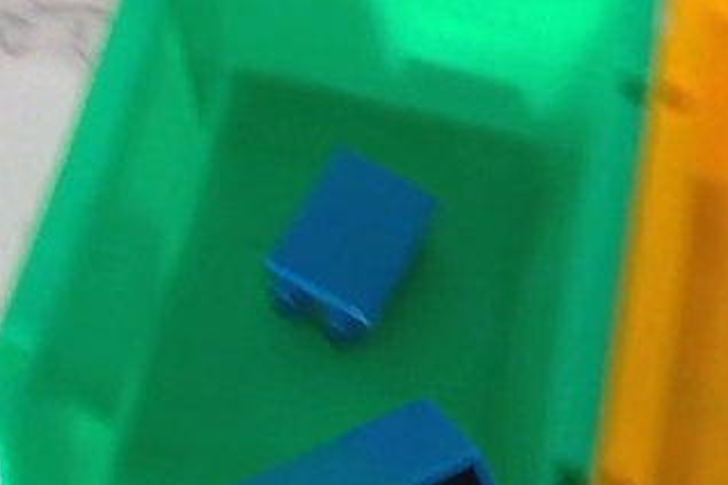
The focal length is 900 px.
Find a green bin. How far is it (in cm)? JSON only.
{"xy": [301, 21], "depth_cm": 24.7}
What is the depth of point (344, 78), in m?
0.27
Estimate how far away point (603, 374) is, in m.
0.18
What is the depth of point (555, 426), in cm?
17.8
